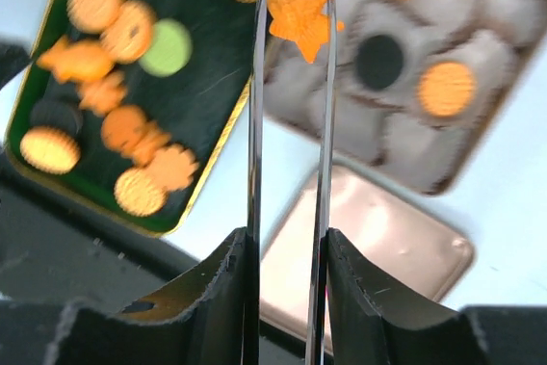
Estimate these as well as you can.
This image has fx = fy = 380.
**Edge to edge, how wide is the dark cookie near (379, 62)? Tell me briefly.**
roughly 4.1 cm

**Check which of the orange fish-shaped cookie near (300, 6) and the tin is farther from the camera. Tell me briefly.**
Farther: the tin

